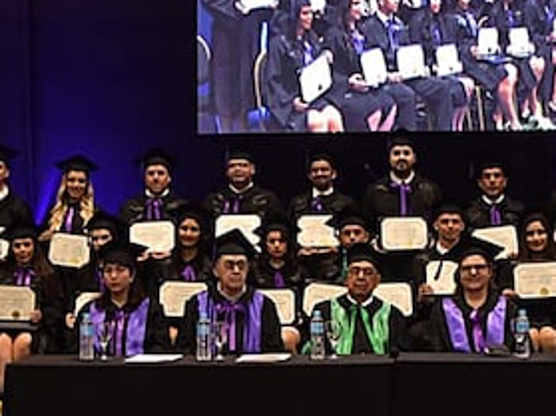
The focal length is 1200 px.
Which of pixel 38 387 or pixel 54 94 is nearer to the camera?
pixel 38 387

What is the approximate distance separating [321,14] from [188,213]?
83.4 inches

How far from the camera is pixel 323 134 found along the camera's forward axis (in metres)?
9.84

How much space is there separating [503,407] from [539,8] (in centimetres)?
532

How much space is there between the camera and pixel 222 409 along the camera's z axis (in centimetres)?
482

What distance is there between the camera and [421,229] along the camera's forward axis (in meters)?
8.28

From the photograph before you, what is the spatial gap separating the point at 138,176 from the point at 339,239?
284cm

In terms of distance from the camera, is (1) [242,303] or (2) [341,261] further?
(2) [341,261]

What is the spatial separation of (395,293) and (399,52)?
262cm

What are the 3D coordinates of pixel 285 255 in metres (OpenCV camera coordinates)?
(0.06, 0.33, 8.26)

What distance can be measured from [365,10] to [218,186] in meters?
2.08

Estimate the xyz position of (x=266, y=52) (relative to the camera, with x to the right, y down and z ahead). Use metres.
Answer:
(-0.09, -1.23, 9.65)

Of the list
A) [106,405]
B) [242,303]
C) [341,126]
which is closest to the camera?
[106,405]

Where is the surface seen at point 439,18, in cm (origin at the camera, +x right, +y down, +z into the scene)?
(127, -148, 940)

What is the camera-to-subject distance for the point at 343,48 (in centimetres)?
948

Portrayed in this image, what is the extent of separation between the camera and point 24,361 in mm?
4997

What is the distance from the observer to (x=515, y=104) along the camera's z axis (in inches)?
369

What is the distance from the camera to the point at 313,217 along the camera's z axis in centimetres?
846

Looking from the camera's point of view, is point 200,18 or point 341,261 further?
point 200,18

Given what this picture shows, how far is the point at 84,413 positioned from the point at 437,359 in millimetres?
1436

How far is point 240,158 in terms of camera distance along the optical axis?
915 centimetres

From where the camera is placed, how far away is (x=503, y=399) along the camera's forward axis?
15.3 ft

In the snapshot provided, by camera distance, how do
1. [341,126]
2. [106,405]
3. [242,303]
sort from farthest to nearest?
[341,126] → [242,303] → [106,405]
